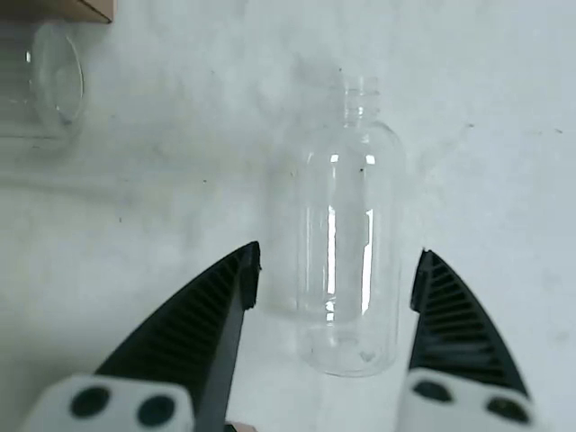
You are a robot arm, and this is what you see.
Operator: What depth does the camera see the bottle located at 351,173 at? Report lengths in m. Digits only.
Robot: 0.182
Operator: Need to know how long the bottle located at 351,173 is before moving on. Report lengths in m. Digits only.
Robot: 0.141
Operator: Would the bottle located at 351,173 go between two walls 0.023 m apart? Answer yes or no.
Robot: No
